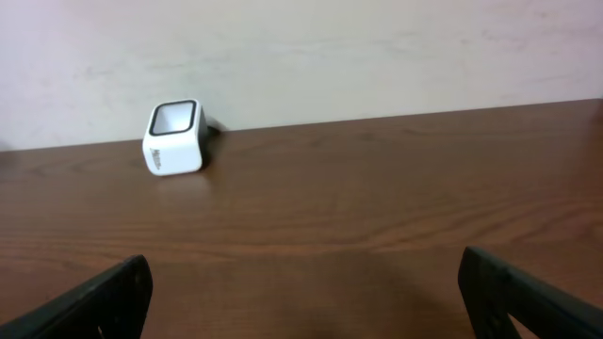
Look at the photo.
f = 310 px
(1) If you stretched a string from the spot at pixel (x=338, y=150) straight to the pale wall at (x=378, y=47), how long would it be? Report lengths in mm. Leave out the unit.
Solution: 197
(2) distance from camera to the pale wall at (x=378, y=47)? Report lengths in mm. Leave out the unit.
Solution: 527
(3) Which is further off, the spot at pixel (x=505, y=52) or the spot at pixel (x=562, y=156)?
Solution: spot at pixel (x=505, y=52)
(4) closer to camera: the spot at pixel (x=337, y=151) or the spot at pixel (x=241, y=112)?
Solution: spot at pixel (x=337, y=151)
